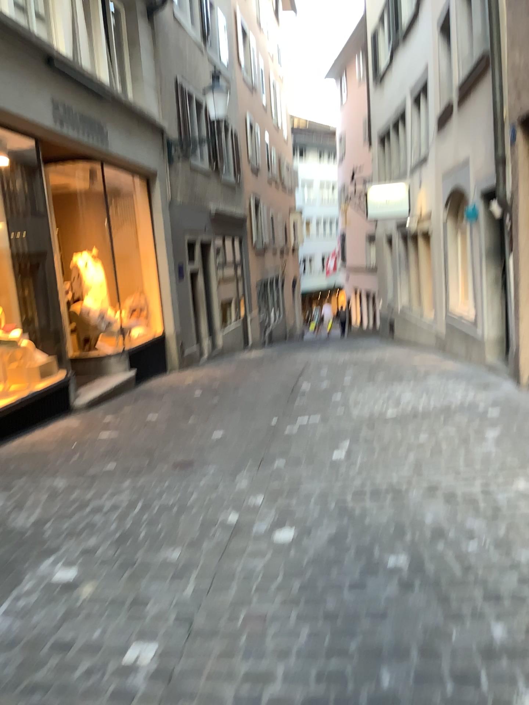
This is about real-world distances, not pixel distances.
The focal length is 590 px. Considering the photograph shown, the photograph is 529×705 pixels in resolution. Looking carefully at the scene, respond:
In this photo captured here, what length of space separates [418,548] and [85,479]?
2412 mm

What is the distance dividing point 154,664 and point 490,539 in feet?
5.64

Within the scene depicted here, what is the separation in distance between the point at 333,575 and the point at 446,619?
573 mm

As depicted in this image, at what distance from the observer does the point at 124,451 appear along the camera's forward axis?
4.78 meters

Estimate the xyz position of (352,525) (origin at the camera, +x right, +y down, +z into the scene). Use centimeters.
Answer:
(49, 100, 322)

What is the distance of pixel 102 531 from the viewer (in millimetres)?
3324

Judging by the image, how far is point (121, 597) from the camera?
8.51 ft

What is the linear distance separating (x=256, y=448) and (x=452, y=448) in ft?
5.03

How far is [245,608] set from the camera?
2469 millimetres

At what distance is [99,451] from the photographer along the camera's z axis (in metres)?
4.80

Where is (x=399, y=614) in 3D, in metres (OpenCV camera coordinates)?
(0.54, 1.07, 2.34)

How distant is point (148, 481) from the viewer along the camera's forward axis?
4102 millimetres

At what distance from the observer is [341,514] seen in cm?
339

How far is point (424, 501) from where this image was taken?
3490 mm

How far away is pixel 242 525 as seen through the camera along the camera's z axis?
3.34 m

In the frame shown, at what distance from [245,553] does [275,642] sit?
0.79 meters

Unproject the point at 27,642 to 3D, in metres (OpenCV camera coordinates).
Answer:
(-0.91, 1.15, 2.28)
